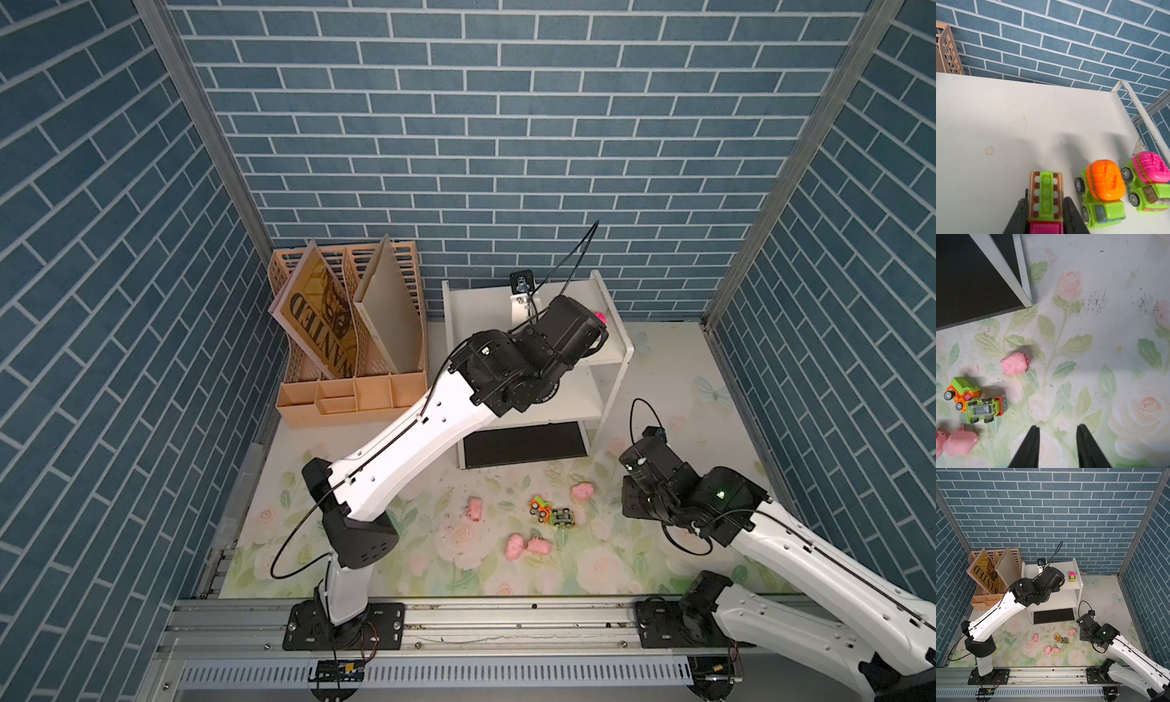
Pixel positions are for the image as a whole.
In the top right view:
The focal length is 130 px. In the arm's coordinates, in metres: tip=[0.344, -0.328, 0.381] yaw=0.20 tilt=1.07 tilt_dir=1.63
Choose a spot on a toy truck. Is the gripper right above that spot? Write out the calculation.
Toy truck: at (1046, 188)
Spot straight below the gripper: (1045, 199)
Offset right in the image ≈ -0.005 m
Offset up in the image ≈ 0.004 m
Image right, in the arm's axes = (cos(yaw), sin(yaw)) = (cos(0.20), sin(0.20)) = (0.980, 0.199)
Image up, in the arm's axes = (-sin(yaw), cos(yaw)) = (-0.199, 0.980)
Move = offset right × image right + offset up × image up = -0.005 × (0.980, 0.199) + 0.004 × (-0.199, 0.980) = (-0.006, 0.003) m
Goal = tip + move = (0.344, -0.328) + (-0.006, 0.003) = (0.338, -0.325) m
Length of the move = √((-0.006)² + 0.003²) = 0.007 m
Lined up (within 0.02 m)? 0.007 < 0.02, so yes
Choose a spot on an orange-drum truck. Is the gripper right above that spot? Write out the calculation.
Orange-drum truck: at (1104, 180)
Spot straight below the gripper: (1045, 199)
Offset right in the image ≈ 0.044 m
Offset up in the image ≈ 0.012 m
Image right, in the arm's axes = (cos(yaw), sin(yaw)) = (cos(0.20), sin(0.20)) = (0.980, 0.199)
Image up, in the arm's axes = (-sin(yaw), cos(yaw)) = (-0.199, 0.980)
Move = offset right × image right + offset up × image up = 0.044 × (0.980, 0.199) + 0.012 × (-0.199, 0.980) = (0.041, 0.021) m
Goal = tip + move = (0.344, -0.328) + (0.041, 0.021) = (0.385, -0.307) m
Length of the move = √(0.041² + 0.021²) = 0.046 m
Lined up (within 0.02 m)? 0.046 ≥ 0.02, so no
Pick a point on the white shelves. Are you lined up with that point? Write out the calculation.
White shelves: at (963, 141)
Spot straight below the gripper: (1045, 199)
Offset right in the image ≈ -0.076 m
Offset up in the image ≈ 0.049 m
Image right, in the arm's axes = (cos(yaw), sin(yaw)) = (cos(0.20), sin(0.20)) = (0.980, 0.199)
Image up, in the arm's axes = (-sin(yaw), cos(yaw)) = (-0.199, 0.980)
Move = offset right × image right + offset up × image up = -0.076 × (0.980, 0.199) + 0.049 × (-0.199, 0.980) = (-0.084, 0.033) m
Goal = tip + move = (0.344, -0.328) + (-0.084, 0.033) = (0.260, -0.295) m
Length of the move = √((-0.084)² + 0.033²) = 0.090 m
Lined up (within 0.02 m)? 0.090 ≥ 0.02, so no
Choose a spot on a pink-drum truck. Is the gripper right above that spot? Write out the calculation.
Pink-drum truck: at (1151, 169)
Spot straight below the gripper: (1045, 199)
Offset right in the image ≈ 0.101 m
Offset up in the image ≈ 0.025 m
Image right, in the arm's axes = (cos(yaw), sin(yaw)) = (cos(0.20), sin(0.20)) = (0.980, 0.199)
Image up, in the arm's axes = (-sin(yaw), cos(yaw)) = (-0.199, 0.980)
Move = offset right × image right + offset up × image up = 0.101 × (0.980, 0.199) + 0.025 × (-0.199, 0.980) = (0.094, 0.045) m
Goal = tip + move = (0.344, -0.328) + (0.094, 0.045) = (0.438, -0.283) m
Length of the move = √(0.094² + 0.045²) = 0.104 m
Lined up (within 0.02 m)? 0.104 ≥ 0.02, so no
